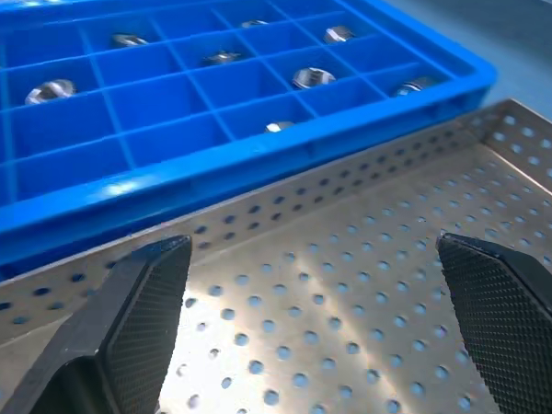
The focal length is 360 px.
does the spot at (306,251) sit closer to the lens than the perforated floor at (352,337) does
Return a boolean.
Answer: false
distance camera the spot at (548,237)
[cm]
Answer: 24.1 cm
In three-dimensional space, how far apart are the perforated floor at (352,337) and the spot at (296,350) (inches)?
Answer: 1.2 in
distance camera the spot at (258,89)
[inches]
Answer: 11.9 in
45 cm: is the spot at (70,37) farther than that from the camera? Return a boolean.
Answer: false
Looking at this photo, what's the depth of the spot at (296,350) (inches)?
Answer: 7.2 in
